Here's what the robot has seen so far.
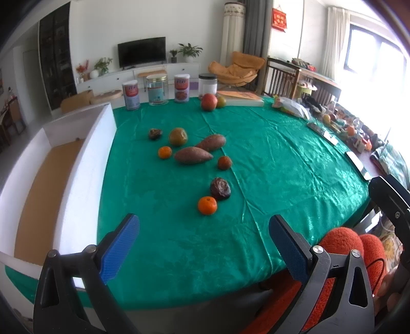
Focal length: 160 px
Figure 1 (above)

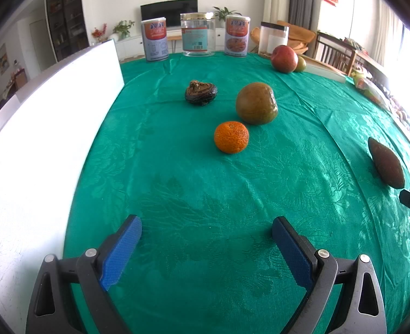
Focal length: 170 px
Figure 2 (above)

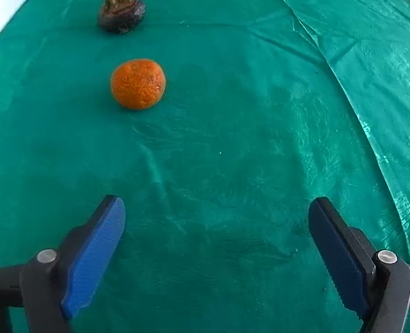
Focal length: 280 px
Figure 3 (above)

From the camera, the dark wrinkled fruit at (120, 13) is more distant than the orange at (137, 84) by 1.6 inches.
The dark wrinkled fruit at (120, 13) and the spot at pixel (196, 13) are 2.9 inches apart.
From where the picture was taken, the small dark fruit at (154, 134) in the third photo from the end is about 16.3 inches away.
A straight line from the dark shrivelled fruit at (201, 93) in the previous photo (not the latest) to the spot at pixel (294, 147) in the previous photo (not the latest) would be 4.9 inches long.
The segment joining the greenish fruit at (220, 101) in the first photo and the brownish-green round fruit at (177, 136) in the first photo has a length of 11.8 inches.
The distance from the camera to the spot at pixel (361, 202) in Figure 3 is 5.4 inches.
